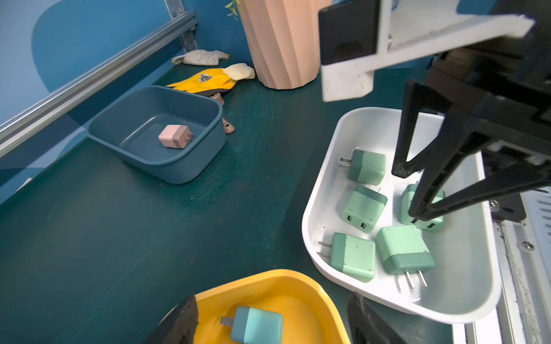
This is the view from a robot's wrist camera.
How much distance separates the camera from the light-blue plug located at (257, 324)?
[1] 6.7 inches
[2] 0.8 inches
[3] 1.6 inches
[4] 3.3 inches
1
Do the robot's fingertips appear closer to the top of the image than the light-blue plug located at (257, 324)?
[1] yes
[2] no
1
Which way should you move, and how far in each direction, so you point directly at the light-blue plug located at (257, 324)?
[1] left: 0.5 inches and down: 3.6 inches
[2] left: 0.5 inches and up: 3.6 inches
1
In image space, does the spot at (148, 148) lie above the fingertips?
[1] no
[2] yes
2
